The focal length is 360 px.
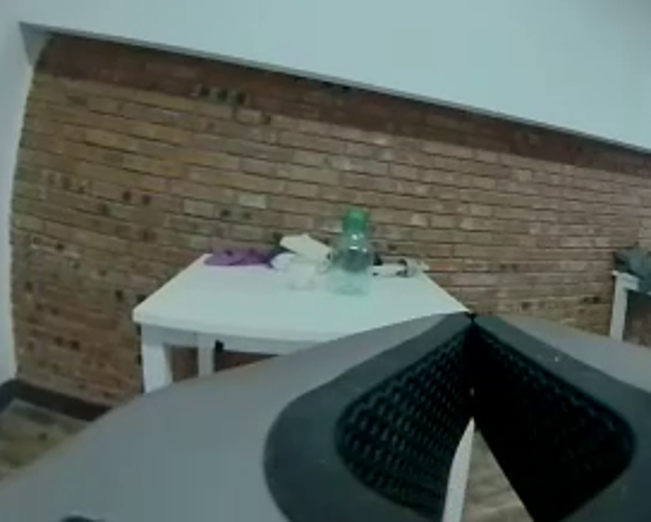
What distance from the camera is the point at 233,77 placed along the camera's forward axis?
1287mm

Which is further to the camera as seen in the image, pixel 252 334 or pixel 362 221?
pixel 362 221

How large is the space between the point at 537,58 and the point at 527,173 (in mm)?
529

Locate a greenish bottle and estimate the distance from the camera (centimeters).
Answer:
[350,245], 108.8 centimeters

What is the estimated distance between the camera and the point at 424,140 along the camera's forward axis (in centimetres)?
135.6

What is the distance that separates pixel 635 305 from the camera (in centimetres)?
155.1

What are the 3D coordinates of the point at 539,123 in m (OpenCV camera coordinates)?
(0.862, -0.537, 1.223)

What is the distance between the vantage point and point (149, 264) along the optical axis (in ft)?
4.684

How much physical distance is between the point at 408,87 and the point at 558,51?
0.745 meters

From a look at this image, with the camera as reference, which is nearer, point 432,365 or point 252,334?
point 432,365

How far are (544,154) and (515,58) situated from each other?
49.1 cm

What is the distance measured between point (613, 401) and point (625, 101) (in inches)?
75.05

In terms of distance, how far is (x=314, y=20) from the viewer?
3.630 ft

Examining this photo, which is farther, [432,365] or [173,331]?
[173,331]

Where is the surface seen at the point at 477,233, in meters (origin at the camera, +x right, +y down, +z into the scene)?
(0.628, -0.094, 1.451)

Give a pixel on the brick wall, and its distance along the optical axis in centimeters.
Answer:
(183, 175), 136.2 centimeters

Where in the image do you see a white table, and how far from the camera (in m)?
[290,300], 1.050 m

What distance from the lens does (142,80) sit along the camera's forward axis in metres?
1.280

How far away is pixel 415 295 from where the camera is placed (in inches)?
45.70

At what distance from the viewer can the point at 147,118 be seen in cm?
131.3
